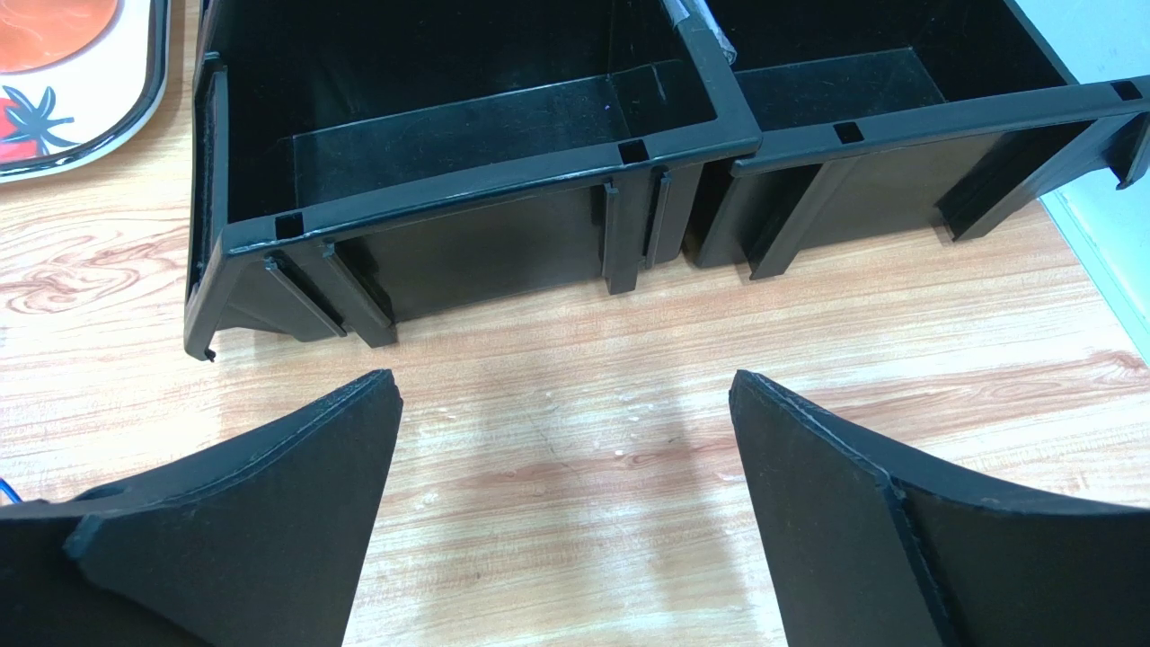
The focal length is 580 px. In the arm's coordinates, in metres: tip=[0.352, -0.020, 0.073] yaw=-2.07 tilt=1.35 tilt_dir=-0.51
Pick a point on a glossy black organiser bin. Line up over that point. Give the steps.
Glossy black organiser bin: pixel (928, 115)
Going straight down, the gripper lands at: (564, 447)
Gap right in the image ≈ 0.112 m
Gap up in the image ≈ 0.084 m
Image right, in the arm's axes = (cos(yaw), sin(yaw)) = (cos(-2.07), sin(-2.07)) = (-0.479, -0.878)
Image up, in the arm's axes = (-sin(yaw), cos(yaw)) = (0.878, -0.479)
Move = gap right × image right + gap up × image up = 0.112 × (-0.479, -0.878) + 0.084 × (0.878, -0.479) = (0.020, -0.139) m
Goal = tip + move = (0.352, -0.020) + (0.020, -0.139) = (0.372, -0.159) m
Length of the move = √(0.020² + (-0.139)²) = 0.140 m
Lined up before moving (within 0.02 m)? 0.140 ≥ 0.02, so no
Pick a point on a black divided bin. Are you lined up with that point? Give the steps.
Black divided bin: pixel (456, 149)
Going straight down, the gripper lands at: (564, 447)
Gap right in the image ≈ -0.046 m
Gap up in the image ≈ 0.126 m
Image right, in the arm's axes = (cos(yaw), sin(yaw)) = (cos(-2.07), sin(-2.07)) = (-0.479, -0.878)
Image up, in the arm's axes = (-sin(yaw), cos(yaw)) = (0.878, -0.479)
Move = gap right × image right + gap up × image up = -0.046 × (-0.479, -0.878) + 0.126 × (0.878, -0.479) = (0.133, -0.020) m
Goal = tip + move = (0.352, -0.020) + (0.133, -0.020) = (0.485, -0.040) m
Length of the move = √(0.133² + (-0.020)²) = 0.134 m
Lined up (within 0.02 m)? 0.134 ≥ 0.02, so no
